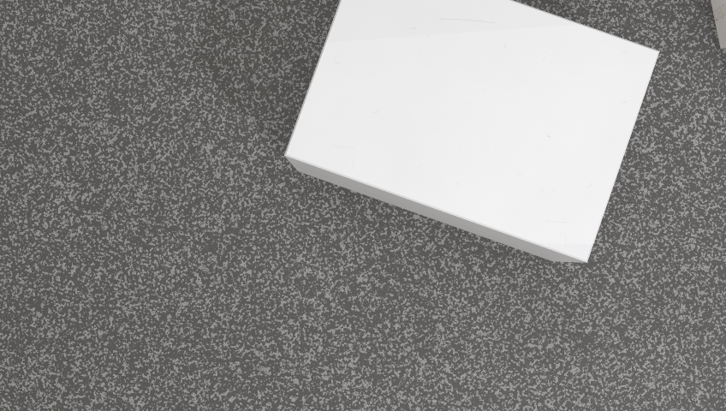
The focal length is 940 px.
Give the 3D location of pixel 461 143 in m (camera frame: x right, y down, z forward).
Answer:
(0.046, -0.029, 0.443)

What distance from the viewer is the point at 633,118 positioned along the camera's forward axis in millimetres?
442

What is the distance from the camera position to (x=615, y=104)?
1.453 ft

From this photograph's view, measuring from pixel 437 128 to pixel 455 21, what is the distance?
0.051m

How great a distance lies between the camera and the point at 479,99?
0.444 metres

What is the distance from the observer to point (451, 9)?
17.56 inches

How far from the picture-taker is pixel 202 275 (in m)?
0.526

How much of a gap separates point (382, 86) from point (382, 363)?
16.3 centimetres

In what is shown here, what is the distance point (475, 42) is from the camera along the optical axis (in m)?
0.445

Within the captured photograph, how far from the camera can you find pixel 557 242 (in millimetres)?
440

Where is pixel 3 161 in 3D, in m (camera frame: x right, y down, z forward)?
(-0.202, -0.025, 0.530)

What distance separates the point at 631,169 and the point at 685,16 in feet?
0.302

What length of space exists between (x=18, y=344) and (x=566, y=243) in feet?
0.998

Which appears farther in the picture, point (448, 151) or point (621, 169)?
point (621, 169)

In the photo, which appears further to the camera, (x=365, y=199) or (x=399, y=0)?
(x=365, y=199)

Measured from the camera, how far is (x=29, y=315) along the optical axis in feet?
1.724

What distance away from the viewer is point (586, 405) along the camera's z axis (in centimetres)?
52.0

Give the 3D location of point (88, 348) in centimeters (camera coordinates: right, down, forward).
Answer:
(-15.2, 8.0, 52.4)

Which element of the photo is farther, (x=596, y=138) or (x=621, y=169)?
(x=621, y=169)

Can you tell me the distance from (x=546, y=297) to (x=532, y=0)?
167 mm

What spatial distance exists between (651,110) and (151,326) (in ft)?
0.994
